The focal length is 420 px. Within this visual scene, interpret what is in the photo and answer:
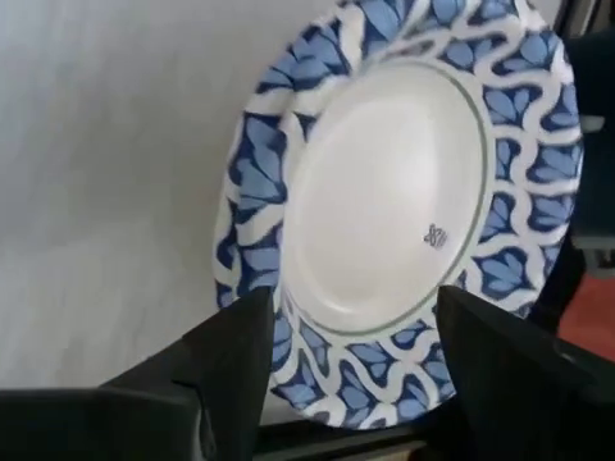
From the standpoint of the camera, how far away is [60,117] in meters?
0.142

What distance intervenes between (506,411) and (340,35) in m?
0.095

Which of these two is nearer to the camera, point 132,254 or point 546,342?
point 546,342

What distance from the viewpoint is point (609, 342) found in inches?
45.05

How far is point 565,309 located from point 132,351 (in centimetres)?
137.7

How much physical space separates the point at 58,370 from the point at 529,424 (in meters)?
0.168

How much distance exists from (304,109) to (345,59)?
0.057 feet

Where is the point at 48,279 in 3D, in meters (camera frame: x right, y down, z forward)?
(-0.095, 0.018, 0.153)

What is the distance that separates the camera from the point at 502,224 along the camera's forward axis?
7.73 inches

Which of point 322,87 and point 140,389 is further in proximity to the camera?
point 322,87

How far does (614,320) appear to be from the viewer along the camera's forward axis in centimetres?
115.7

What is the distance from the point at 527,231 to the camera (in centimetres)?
19.4

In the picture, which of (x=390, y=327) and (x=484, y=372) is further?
(x=390, y=327)

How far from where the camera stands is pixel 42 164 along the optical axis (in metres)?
0.142

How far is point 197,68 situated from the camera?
16.2 cm

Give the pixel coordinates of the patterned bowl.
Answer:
[397,192]

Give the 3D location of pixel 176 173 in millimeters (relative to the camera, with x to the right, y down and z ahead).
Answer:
(-53, -23, 169)

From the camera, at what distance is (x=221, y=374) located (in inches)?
2.61
